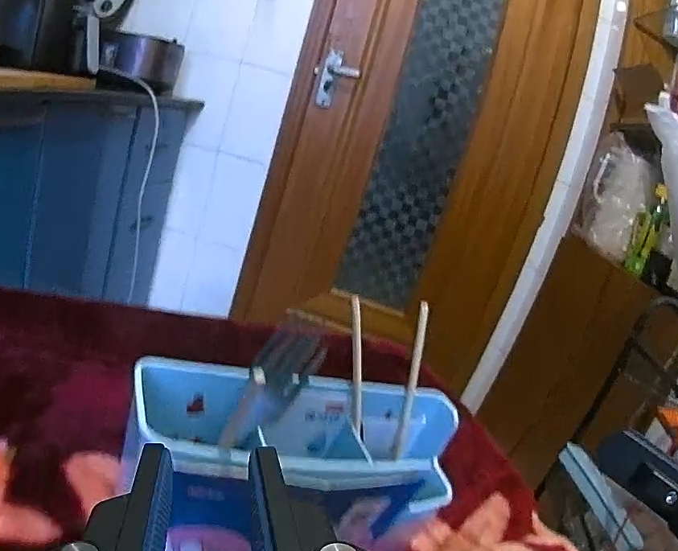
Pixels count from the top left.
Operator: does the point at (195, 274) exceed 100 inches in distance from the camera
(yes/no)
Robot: No.
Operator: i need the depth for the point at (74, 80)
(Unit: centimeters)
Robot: 76.5 centimeters.
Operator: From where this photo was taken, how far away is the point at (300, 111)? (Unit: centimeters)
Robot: 144.7 centimeters.
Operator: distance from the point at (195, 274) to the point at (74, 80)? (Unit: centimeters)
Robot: 94.4 centimeters.
